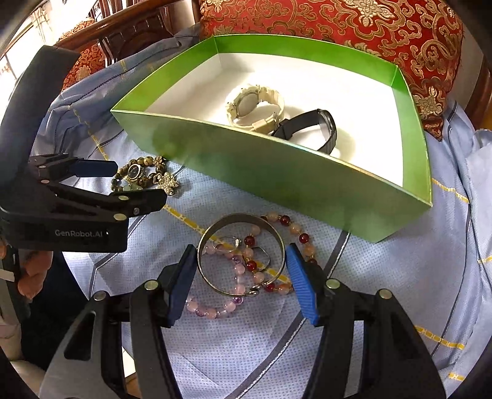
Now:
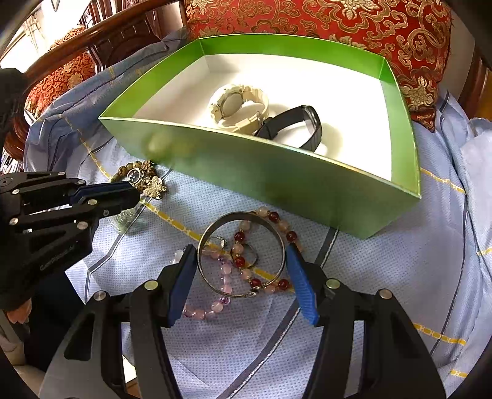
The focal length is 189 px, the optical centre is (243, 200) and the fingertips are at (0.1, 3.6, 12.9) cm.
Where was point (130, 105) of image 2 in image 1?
[142, 99]
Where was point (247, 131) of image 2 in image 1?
[263, 131]
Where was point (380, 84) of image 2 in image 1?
[392, 92]
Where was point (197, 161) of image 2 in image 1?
[211, 159]
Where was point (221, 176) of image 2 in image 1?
[236, 174]
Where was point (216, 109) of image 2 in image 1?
[232, 108]
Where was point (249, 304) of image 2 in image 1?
[261, 304]
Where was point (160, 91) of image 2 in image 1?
[173, 86]
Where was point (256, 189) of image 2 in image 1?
[271, 190]
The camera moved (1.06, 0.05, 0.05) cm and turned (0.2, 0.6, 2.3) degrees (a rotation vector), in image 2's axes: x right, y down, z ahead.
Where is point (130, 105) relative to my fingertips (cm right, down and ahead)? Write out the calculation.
Same point in image 1: (142, 99)
Lens distortion: too large to triangulate
Depth ~ 17.6 cm
Right of the camera ~ -13.6 cm
Down from the camera ~ -11.4 cm
From the fingertips = (right, down, depth) - fingertips = (-13.6, -11.4, 17.6) - (0.1, 3.6, 12.9) = (-13.7, -15.0, 4.7) cm
If I closed now, would that point be between the fingertips? no
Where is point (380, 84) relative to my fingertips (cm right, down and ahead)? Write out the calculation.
Same point in image 1: (392, 92)
Lens distortion: too large to triangulate
Depth ~ 15.5 cm
Right of the camera ~ 17.0 cm
Down from the camera ~ -14.4 cm
From the fingertips = (right, down, depth) - fingertips = (17.0, -14.4, 15.5) - (0.1, 3.6, 12.9) = (16.9, -18.0, 2.6) cm
If I closed now, would that point be between the fingertips? no
